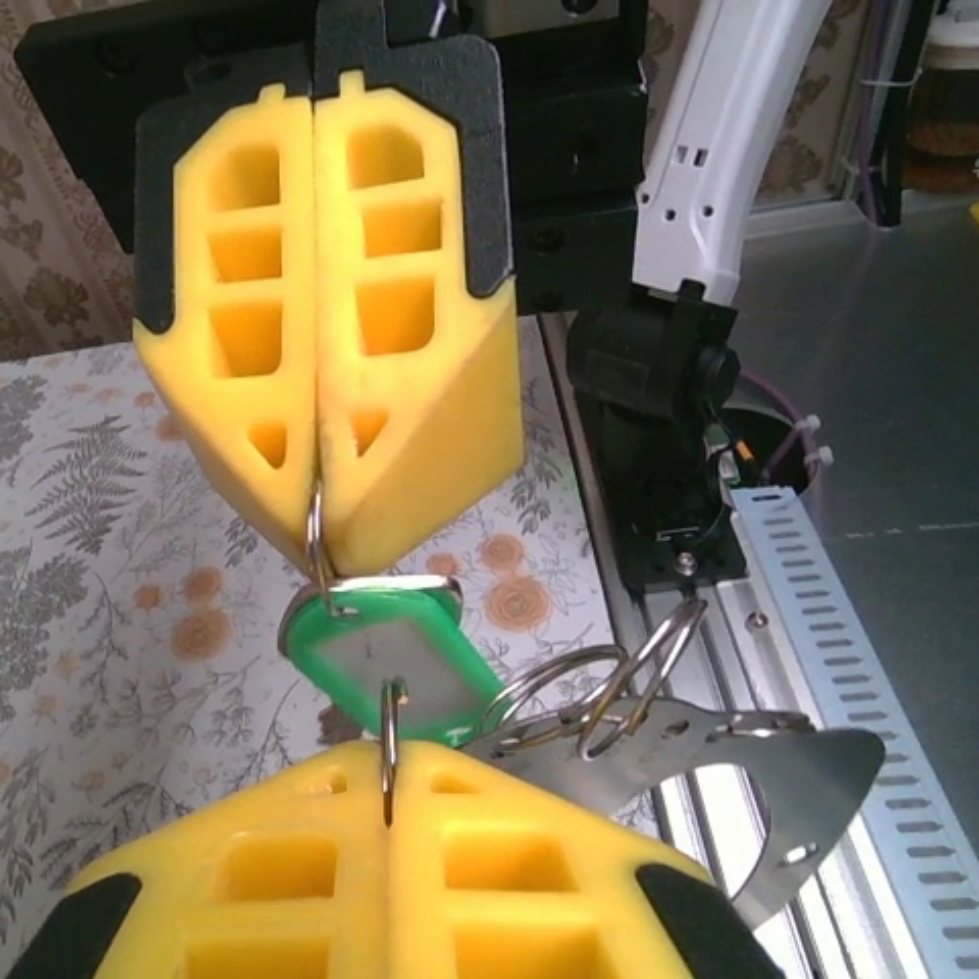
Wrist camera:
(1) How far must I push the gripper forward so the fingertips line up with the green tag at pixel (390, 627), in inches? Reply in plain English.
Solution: The remaining forward travel before the fingers are even with the green tag at pixel (390, 627) is 0.6 in.
